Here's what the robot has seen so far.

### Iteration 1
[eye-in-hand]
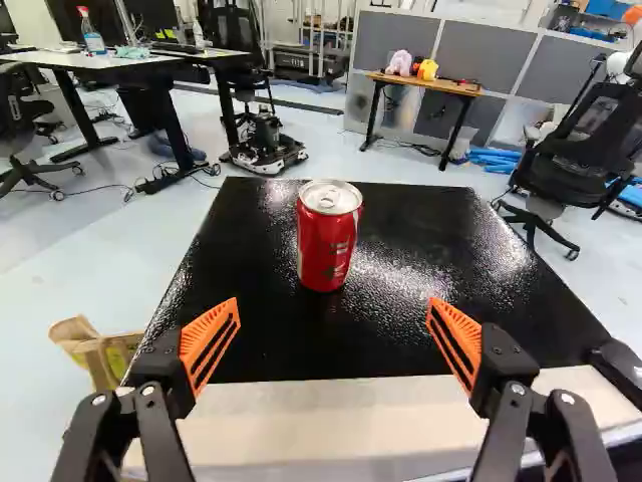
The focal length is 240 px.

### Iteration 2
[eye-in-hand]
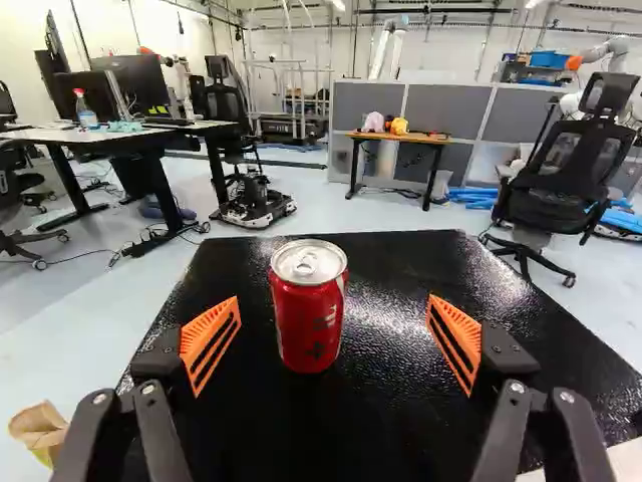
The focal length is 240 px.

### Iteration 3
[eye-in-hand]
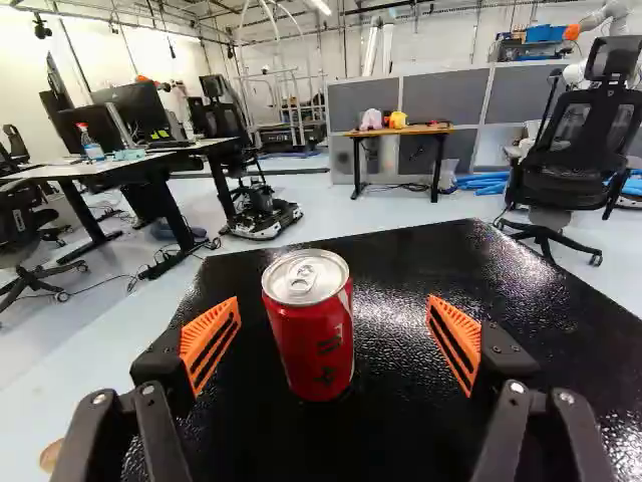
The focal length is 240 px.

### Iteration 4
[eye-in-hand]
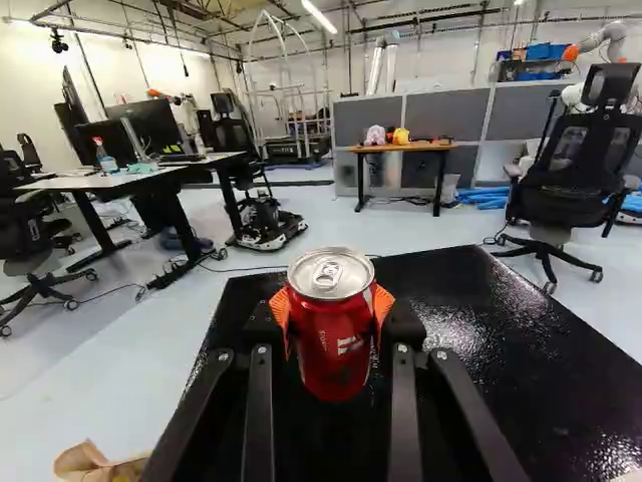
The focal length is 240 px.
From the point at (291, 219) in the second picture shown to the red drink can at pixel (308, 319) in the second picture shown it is 219 centimeters.
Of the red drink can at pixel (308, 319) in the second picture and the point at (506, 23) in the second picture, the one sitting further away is the point at (506, 23) in the second picture.
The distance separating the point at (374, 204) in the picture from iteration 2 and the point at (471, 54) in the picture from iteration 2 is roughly 613 centimeters.
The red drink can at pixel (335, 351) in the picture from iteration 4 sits 15 centimeters from the camera.
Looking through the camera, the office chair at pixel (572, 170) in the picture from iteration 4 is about 127 centimeters away.
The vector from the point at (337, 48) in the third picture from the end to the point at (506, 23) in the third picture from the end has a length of 404 centimeters.
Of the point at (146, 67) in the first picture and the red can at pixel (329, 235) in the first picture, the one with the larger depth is the point at (146, 67) in the first picture.
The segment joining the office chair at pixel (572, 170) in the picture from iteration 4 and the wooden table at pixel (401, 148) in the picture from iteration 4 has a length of 131 centimeters.
